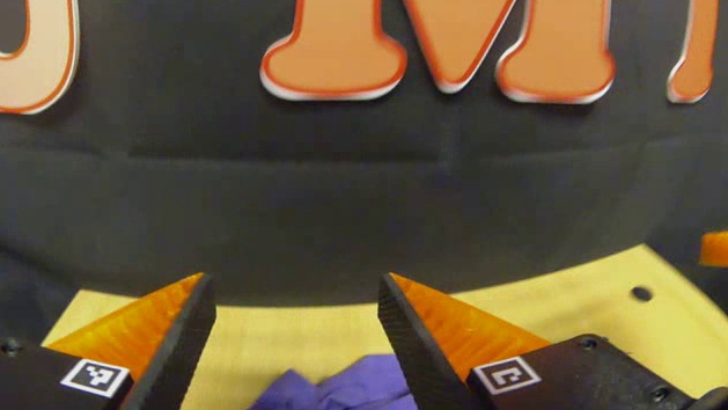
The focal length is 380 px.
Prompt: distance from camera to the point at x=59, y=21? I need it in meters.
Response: 0.21 meters

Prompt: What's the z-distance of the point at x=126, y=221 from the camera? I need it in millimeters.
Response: 386 millimeters

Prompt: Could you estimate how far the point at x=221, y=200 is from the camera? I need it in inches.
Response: 15 inches

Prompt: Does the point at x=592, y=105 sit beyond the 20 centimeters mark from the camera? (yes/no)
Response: yes

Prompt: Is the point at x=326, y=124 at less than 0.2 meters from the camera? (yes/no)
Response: no

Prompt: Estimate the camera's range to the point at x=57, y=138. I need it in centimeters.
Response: 29 centimeters

